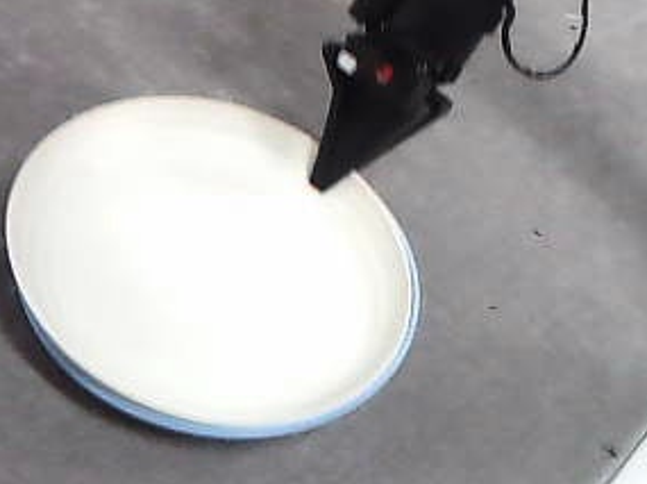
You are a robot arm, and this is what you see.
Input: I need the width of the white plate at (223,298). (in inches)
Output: 8.2in
